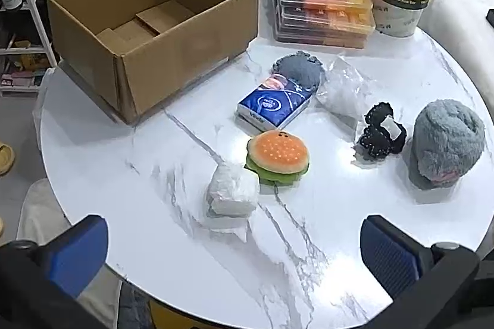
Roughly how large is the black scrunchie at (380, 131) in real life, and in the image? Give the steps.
True span ≈ 5.2 cm
Opposite edges: (366, 113), (390, 153)
Span in the image = √((390 - 366)² + (153 - 113)²) = 47 px
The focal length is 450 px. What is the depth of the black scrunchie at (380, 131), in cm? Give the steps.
Depth = focal length · true span / span in the image = 450 · 5.2 / 47 = 49.8 cm
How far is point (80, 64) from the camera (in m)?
0.471
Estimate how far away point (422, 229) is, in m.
0.411
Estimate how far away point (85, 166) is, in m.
0.433
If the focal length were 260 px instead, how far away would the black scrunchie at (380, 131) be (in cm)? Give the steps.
Depth = focal length · true span / span in the image = 260 · 5.2 / 47 = 28.8 cm
